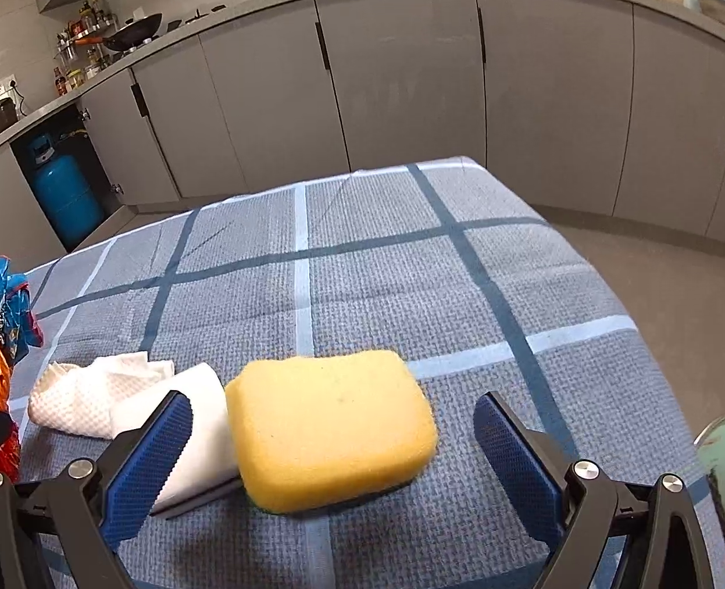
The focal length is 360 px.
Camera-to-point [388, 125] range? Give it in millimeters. 957 mm
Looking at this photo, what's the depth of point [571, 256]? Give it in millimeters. 208 mm
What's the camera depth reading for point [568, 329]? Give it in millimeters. 166 mm
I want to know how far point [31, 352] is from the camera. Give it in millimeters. 207 mm
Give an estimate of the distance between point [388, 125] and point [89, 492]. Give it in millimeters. 1058 mm
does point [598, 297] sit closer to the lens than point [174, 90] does yes
